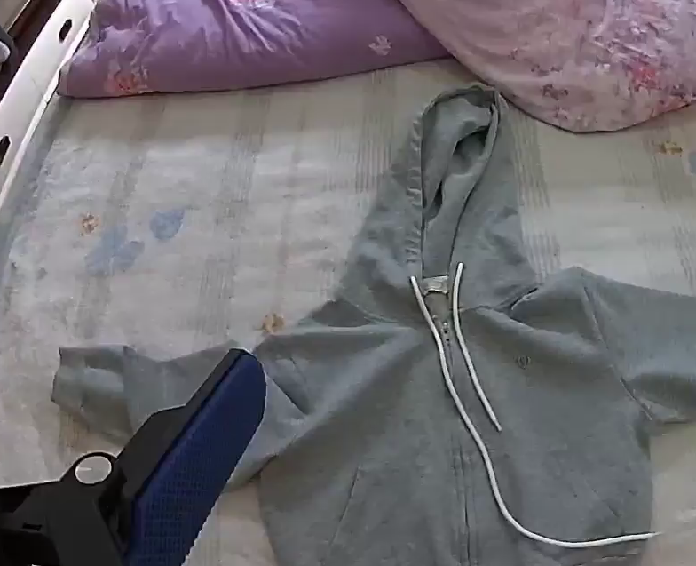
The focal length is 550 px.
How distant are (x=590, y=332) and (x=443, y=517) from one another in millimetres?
288

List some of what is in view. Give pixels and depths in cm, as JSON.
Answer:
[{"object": "bed", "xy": [148, 198], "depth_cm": 89.3}, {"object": "white drawstring", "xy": [479, 442], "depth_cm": 60.8}]

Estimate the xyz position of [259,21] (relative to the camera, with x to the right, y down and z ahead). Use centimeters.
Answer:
(-18.5, -47.0, 93.3)

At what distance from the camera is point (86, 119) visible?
104.0 centimetres

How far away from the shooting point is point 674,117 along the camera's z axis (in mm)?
757

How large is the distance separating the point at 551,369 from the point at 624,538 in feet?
0.746

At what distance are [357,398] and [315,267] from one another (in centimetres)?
19.8

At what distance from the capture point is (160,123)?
0.978 m

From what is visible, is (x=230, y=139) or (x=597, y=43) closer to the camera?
(x=597, y=43)

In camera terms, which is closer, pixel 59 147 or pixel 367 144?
pixel 367 144

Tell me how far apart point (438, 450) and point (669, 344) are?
0.316 meters

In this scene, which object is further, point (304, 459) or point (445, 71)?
point (445, 71)

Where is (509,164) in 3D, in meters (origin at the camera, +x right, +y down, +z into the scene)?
(0.238, -0.175, 0.776)

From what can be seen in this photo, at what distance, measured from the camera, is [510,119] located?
82.0 centimetres

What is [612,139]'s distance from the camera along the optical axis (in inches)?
30.08

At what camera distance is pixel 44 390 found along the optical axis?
2.511 feet

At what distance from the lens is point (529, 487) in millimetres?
571

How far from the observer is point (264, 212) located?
0.830 m
